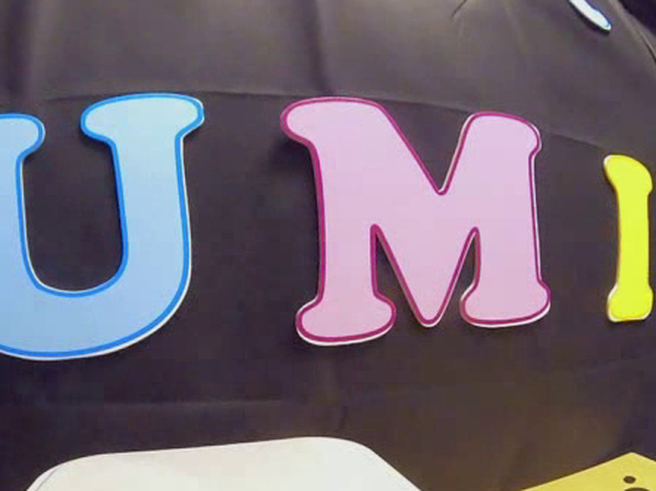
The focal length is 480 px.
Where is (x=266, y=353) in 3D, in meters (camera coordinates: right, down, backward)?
(-0.066, 0.134, -0.498)

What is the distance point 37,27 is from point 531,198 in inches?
25.49

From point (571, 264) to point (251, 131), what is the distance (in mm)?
481

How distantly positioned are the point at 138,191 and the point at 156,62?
0.565ft

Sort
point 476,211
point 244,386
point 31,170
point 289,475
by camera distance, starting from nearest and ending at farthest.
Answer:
1. point 289,475
2. point 31,170
3. point 244,386
4. point 476,211

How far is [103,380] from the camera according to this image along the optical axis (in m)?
0.439

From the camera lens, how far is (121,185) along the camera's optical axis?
44.2cm

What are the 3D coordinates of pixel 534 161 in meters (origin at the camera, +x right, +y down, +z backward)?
(0.292, -0.142, -0.604)

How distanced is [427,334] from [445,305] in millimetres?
46

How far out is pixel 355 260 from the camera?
0.525 metres

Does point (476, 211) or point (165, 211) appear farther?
point (476, 211)

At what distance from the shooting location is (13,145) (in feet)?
1.315

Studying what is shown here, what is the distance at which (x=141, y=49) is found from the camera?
457 millimetres

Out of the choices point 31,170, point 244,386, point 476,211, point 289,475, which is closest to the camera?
point 289,475

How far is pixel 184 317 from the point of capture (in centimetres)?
46.7

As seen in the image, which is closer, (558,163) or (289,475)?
(289,475)

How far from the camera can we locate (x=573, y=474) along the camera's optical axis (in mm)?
680

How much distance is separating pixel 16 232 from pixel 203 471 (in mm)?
344

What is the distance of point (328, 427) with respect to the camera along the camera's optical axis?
1.731 ft

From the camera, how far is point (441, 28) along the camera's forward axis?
1.913ft

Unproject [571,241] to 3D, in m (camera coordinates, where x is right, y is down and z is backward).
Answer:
(0.360, -0.026, -0.625)

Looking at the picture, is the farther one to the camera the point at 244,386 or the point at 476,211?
the point at 476,211

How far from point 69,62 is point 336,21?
0.319 meters
